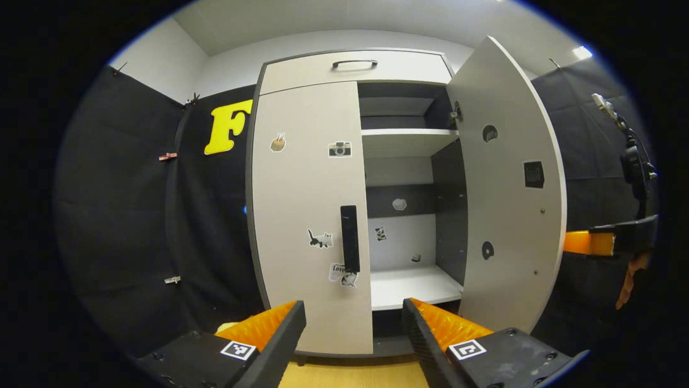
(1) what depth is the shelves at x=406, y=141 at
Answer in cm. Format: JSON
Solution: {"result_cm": 51.2}
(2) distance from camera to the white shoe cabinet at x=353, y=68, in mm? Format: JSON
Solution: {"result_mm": 438}
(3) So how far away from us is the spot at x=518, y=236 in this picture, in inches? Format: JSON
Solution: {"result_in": 8.6}
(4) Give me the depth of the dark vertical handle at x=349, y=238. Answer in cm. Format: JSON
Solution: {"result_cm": 37.5}
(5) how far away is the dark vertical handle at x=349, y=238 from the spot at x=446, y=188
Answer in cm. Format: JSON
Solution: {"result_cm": 37.9}
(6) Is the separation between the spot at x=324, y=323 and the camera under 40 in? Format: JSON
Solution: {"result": true}
